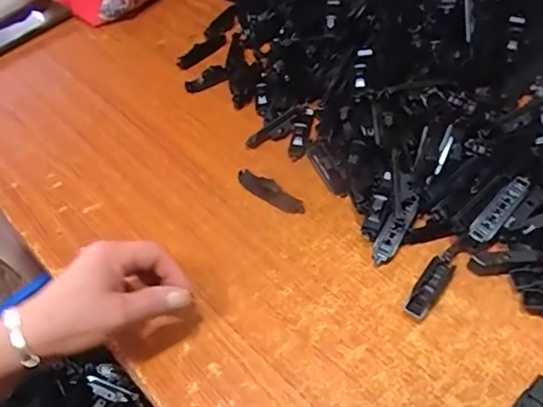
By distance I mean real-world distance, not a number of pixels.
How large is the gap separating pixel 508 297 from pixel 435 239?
0.082m

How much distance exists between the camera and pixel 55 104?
0.668m

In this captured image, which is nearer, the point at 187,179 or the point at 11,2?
the point at 187,179

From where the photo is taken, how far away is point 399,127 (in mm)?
530

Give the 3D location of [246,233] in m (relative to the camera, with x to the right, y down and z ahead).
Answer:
(-0.025, 0.031, 0.522)

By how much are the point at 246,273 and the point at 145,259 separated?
0.379ft

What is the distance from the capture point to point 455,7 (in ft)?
2.044

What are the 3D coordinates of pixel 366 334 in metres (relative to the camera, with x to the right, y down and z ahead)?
(0.082, 0.113, 0.450)

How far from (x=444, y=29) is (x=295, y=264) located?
360 millimetres

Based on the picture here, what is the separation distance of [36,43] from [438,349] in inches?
25.08

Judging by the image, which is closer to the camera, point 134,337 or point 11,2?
point 134,337

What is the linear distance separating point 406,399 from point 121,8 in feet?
2.093

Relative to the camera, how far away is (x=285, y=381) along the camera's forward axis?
1.399ft

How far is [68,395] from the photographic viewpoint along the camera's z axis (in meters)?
0.768

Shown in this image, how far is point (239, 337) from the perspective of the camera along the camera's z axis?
0.454m

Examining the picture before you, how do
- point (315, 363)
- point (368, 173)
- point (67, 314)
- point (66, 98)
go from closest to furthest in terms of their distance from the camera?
point (67, 314) < point (315, 363) < point (368, 173) < point (66, 98)

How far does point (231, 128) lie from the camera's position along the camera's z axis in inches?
24.23

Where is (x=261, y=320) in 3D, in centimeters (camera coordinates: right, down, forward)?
(-0.9, 10.5, 46.3)

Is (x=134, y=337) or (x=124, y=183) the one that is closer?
(x=134, y=337)

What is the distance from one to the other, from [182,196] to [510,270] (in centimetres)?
33.0

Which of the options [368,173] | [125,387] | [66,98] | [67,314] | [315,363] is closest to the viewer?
[67,314]

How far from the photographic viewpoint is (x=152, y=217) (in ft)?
1.797

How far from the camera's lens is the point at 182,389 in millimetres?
427
